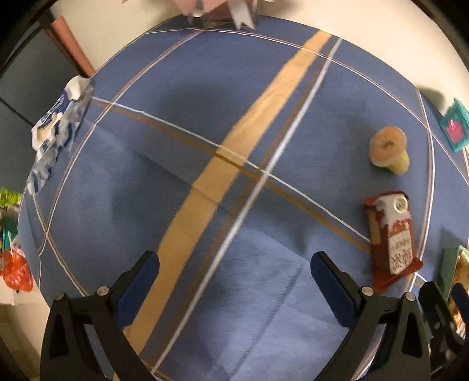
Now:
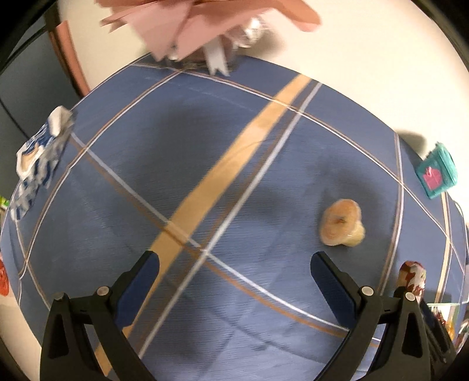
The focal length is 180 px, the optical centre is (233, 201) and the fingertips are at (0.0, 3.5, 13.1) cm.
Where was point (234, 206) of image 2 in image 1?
[287, 130]
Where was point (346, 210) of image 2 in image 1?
[393, 135]
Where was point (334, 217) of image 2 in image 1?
[382, 141]
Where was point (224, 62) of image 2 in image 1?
[250, 17]
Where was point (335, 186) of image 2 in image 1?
[375, 120]
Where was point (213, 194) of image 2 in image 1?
[265, 120]
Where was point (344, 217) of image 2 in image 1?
[392, 139]
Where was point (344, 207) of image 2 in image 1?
[390, 132]
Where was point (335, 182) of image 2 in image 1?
[374, 116]
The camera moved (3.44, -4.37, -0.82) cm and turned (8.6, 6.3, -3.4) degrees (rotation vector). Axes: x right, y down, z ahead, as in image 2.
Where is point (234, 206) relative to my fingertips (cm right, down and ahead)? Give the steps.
In image 1: (287, 130)
Lens distortion: too large to triangulate
Estimated depth ~ 16.9 cm
Right of the camera = (x - centre x) * depth / focal length = (234 - 233) * 16.9 / 180 = 0.1 cm
Down from the camera = (y - centre y) * depth / focal length = (206 - 201) * 16.9 / 180 = 0.5 cm
From the fingertips = (right, down, depth) - fingertips = (0.1, 0.5, 16.9) - (0.0, 3.5, 13.1) = (0.1, -3.0, 3.8) cm
Between the fingers? no
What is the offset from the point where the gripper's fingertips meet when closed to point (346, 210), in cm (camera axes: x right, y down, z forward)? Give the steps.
In image 1: (393, 135)
Lens distortion: too large to triangulate
Estimated depth ~ 14.0 cm
Right of the camera ~ 10.3 cm
Down from the camera ~ 0.9 cm
From the fingertips = (right, down, depth) - fingertips = (10.3, 0.9, 14.0) - (0.0, 3.5, 13.1) = (10.3, -2.6, 0.9) cm
Between the fingers? no
